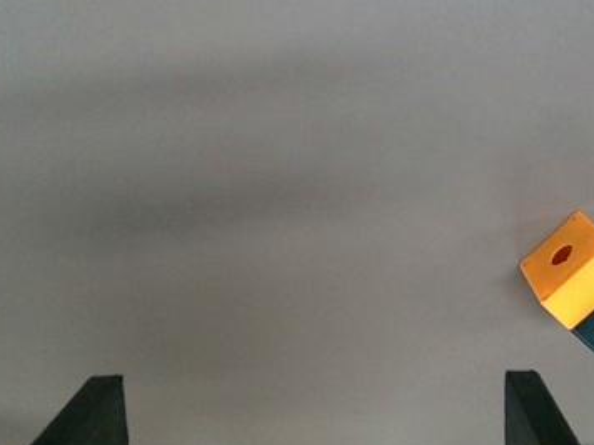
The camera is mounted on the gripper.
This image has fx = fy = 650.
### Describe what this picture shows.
A plain grey surface with an orange-yellow block with a hole in it, joined to or resting on a dark piece, at the right edge, and two dark gripper fingertips at the bottom.

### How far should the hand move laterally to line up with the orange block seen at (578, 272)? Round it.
right: 18 cm

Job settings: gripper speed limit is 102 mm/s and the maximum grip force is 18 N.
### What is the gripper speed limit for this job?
The gripper speed limit is 102 mm/s.

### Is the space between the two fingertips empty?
Yes, it is empty.

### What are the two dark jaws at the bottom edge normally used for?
Gripping and holding objects

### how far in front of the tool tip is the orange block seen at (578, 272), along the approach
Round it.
about 32 cm

